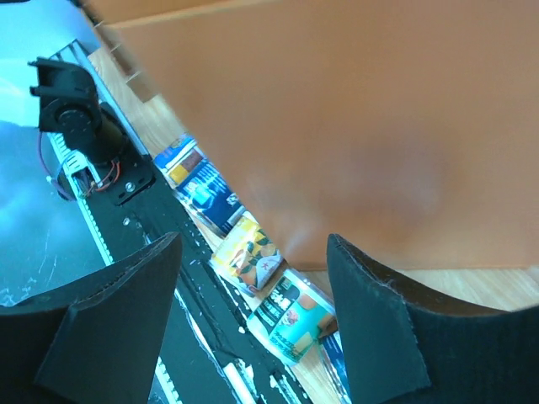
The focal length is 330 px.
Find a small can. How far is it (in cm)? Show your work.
Position in the image: (289, 321)
Opposite edges: (267, 349), (315, 287)
Size in pixels = sqrt((315 - 267)**2 + (349 - 287)**2) = 78 px
True size ~ 7.1 cm
Depth = focal length * true size / size in pixels = 330 * 7.1 / 78 = 30.0 cm
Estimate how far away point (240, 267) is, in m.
0.33
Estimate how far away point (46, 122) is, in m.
0.38
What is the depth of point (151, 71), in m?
0.10
